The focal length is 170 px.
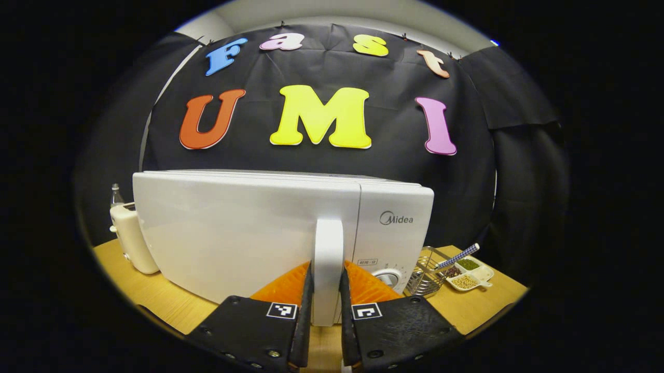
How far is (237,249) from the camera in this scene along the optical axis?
0.403 feet

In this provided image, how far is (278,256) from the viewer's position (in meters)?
0.12

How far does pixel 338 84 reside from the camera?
527mm

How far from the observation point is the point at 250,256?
0.12 metres

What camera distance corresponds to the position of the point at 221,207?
0.389ft

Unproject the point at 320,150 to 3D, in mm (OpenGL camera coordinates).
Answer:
(-32, 141, -523)

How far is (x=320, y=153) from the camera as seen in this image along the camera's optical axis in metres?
0.52

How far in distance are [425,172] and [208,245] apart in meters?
0.64

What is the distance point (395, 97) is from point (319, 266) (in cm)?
69.8

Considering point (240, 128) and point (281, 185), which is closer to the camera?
point (281, 185)

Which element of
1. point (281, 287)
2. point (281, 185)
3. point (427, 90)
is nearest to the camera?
point (281, 287)

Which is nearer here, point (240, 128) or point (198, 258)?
point (198, 258)

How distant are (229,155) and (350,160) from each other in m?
0.42

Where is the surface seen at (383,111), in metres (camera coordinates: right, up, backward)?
(0.195, 0.328, -0.533)

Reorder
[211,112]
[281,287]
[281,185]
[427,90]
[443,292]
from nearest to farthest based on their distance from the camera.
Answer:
[281,287]
[281,185]
[443,292]
[211,112]
[427,90]

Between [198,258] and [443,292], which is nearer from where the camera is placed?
[198,258]

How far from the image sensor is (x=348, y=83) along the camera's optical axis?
529 millimetres

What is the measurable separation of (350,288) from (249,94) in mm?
720

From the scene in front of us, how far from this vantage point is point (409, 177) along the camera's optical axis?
21.00 inches

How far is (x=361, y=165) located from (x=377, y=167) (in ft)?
0.18

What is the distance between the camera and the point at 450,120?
1.733ft

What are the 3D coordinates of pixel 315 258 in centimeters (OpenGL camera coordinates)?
(-1.0, -5.3, -10.1)

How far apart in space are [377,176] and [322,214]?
1.447 ft
